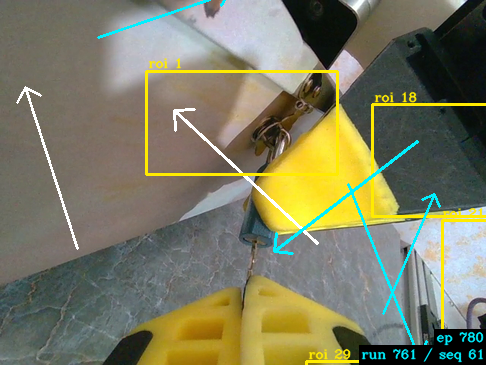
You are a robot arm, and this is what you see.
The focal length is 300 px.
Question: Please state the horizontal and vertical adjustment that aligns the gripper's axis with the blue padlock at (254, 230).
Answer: right 0.004 m / up 0.016 m

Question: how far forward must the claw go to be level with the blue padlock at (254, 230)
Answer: 0.011 m

